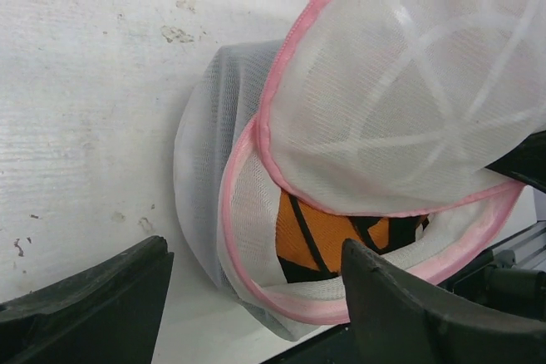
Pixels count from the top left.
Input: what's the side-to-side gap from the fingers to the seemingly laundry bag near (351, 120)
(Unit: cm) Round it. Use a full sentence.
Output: The left-right offset of the seemingly laundry bag near (351, 120) with respect to the end effector is 4 cm to the right.
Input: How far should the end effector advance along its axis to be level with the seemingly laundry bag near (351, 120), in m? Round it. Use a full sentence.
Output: In the pointing direction, the distance still to close between the jaws and the seemingly laundry bag near (351, 120) is 0.03 m.
